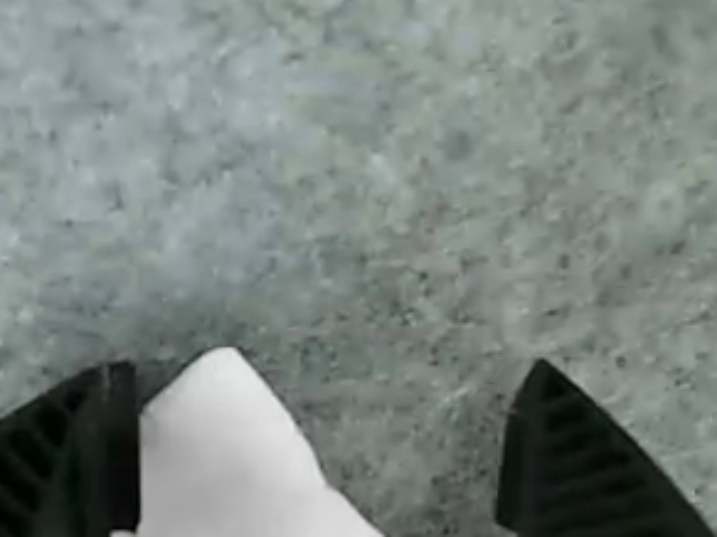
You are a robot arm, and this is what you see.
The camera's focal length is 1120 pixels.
point (183, 67) depth (from camera) = 11.2cm.
point (533, 385) depth (from camera) = 12.9cm.
point (163, 208) depth (from camera) = 11.6cm.
point (703, 272) depth (from camera) = 14.2cm.
point (703, 247) depth (from camera) = 14.1cm.
point (272, 205) depth (from camera) = 12.0cm.
